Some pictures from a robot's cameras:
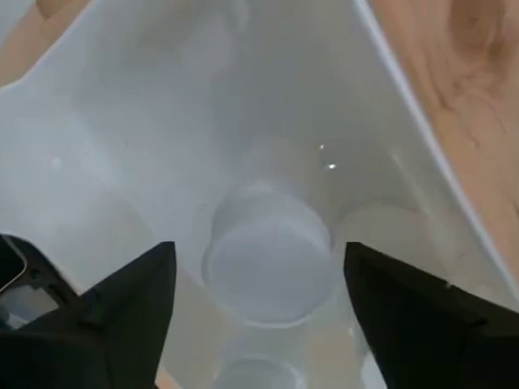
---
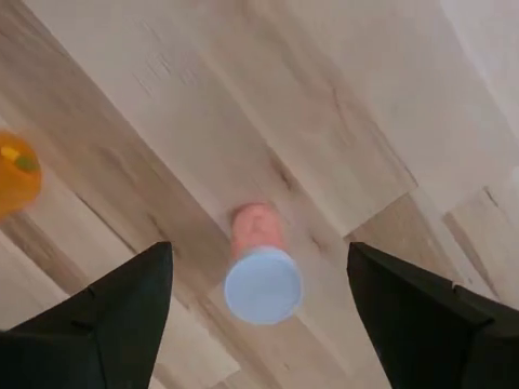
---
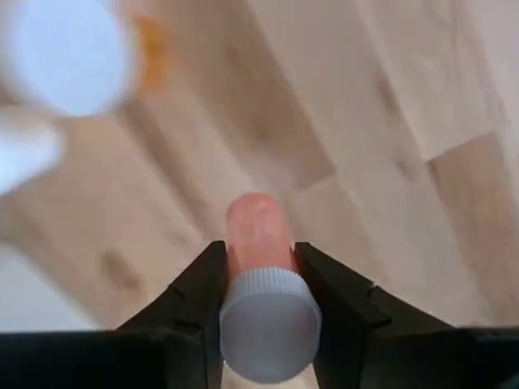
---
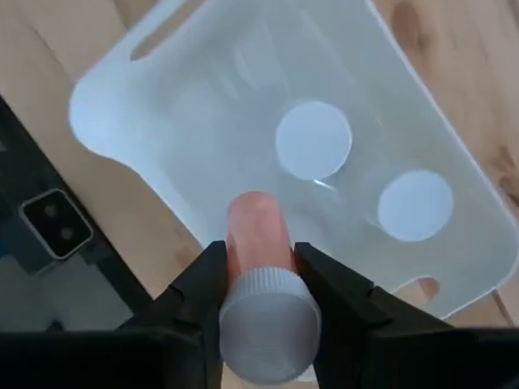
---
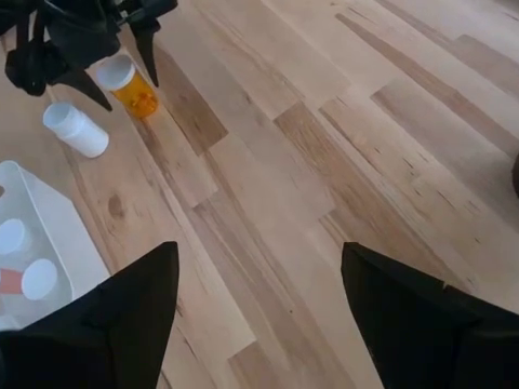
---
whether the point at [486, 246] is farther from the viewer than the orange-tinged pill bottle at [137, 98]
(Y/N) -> N.
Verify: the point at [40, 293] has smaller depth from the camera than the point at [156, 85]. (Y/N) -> Y.
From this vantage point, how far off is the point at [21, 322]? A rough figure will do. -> 30cm.
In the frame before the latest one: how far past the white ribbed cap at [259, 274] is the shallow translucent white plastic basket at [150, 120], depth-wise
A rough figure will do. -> 15cm.
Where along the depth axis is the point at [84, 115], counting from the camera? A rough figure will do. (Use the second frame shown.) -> 15cm.
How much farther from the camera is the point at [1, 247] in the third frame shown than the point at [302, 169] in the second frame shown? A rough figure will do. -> 4cm.
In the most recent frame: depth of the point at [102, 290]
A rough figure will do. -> 7cm.
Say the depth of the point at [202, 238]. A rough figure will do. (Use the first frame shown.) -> 18cm.
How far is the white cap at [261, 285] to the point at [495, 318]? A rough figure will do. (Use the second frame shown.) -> 6cm.
